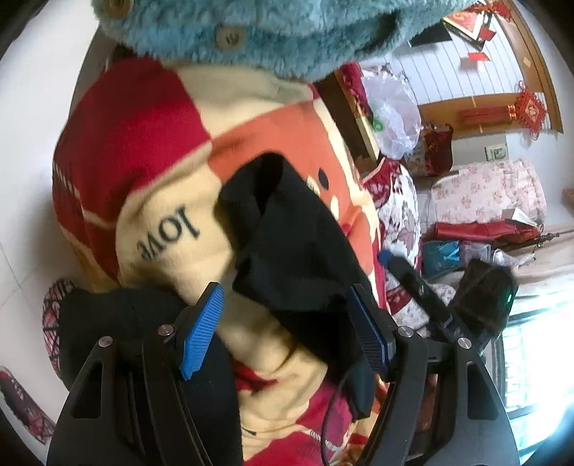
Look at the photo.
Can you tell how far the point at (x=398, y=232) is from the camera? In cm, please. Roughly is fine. 62
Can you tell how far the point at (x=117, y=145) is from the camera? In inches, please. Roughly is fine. 4
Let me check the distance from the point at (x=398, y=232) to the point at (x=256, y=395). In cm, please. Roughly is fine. 61
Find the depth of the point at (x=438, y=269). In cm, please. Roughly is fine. 108
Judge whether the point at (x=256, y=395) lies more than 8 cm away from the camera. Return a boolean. true
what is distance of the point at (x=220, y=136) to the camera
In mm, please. 151
